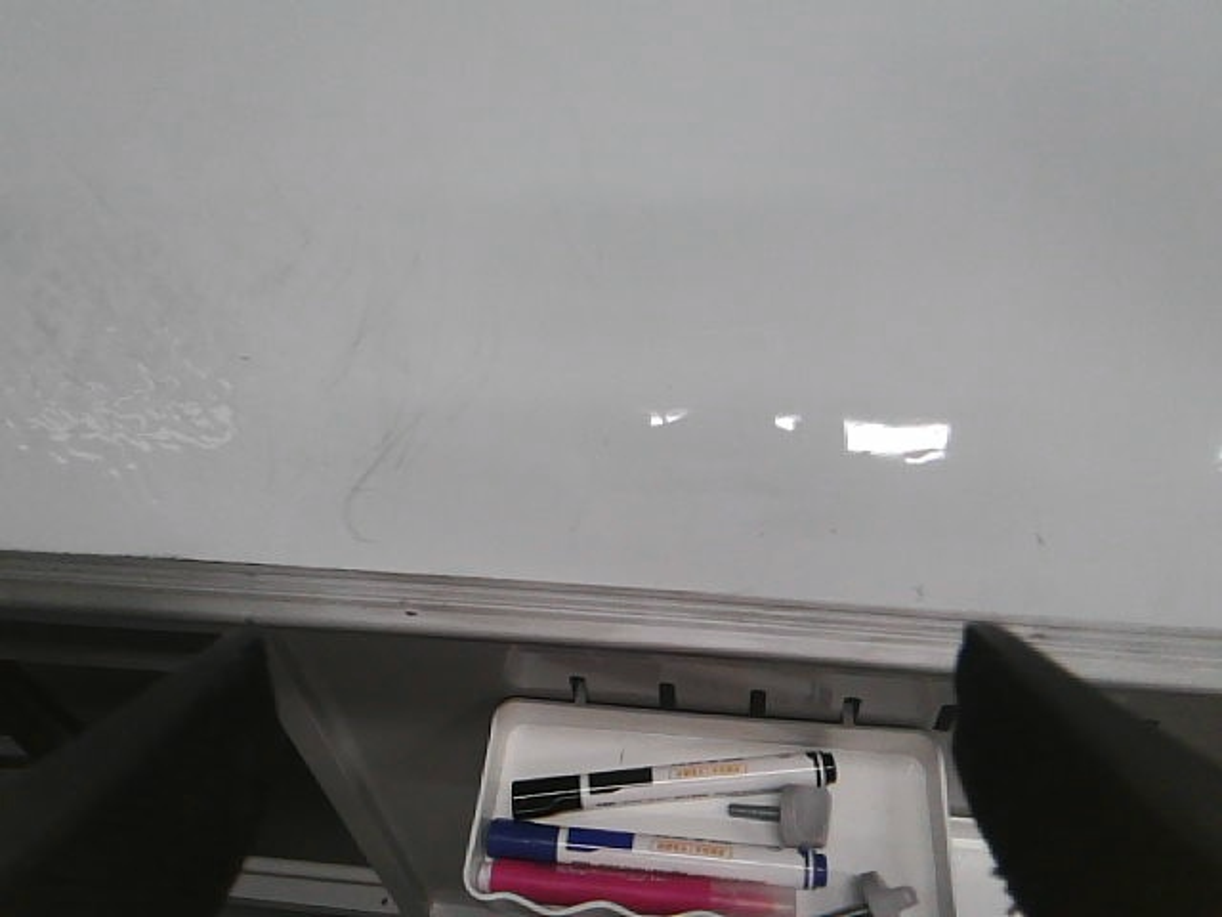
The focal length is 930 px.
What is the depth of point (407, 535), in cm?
30.3
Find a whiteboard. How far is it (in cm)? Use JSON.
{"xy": [787, 300], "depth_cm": 27.9}
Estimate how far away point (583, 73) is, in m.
0.280
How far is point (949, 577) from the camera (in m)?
0.281
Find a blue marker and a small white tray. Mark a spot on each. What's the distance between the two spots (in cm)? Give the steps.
Blue marker: pixel (537, 841), depth ≈ 39.4 cm
Small white tray: pixel (888, 791), depth ≈ 40.3 cm
Offset in the image plane ≈ 15.1 cm
Depth offset = 40.3 - 39.4 = 0.9 cm
Total distance = √(offset in the image plane² + depth offset²) = √(15.1² + 0.9²) = 15.1 cm
